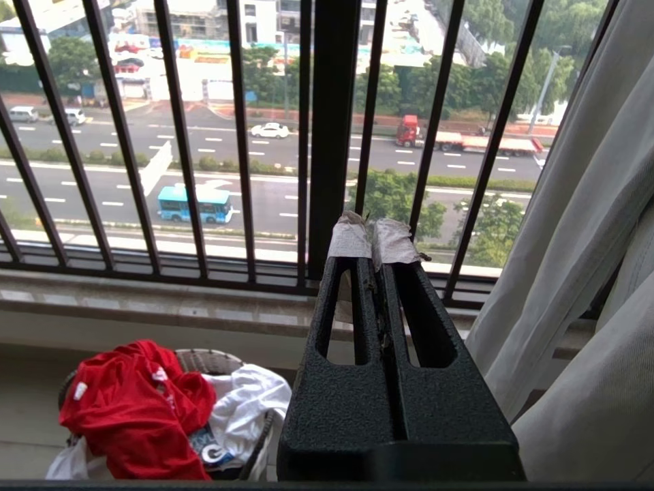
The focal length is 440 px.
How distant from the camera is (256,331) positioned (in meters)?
1.139

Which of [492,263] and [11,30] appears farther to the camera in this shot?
[492,263]

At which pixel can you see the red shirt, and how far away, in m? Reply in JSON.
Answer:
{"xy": [133, 402], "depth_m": 0.813}

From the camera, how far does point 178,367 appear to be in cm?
92.3

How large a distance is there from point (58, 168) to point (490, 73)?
3.153ft

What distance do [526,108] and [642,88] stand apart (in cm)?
52.5

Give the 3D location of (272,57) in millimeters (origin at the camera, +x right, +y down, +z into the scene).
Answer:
(-103, -355, 832)

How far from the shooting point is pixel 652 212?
36.7 centimetres

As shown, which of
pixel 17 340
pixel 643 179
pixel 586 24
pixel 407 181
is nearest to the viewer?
pixel 643 179

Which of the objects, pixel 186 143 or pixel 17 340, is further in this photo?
pixel 17 340

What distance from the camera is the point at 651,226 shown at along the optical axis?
36.7 cm

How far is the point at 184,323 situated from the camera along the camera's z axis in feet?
3.754

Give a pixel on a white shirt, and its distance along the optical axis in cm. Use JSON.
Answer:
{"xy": [246, 402], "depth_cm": 85.6}

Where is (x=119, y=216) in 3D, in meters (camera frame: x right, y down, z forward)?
(-0.519, -0.072, 1.101)

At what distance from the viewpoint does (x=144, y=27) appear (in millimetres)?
800

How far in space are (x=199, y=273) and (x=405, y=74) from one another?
70.4cm

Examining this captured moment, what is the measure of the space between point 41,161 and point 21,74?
8.00 inches

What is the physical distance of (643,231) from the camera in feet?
1.228

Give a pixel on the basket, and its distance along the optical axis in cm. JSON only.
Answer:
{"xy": [205, 360], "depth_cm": 96.7}

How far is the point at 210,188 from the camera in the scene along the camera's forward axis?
103.0 centimetres

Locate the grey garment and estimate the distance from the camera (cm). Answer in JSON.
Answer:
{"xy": [644, 239], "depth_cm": 37.3}
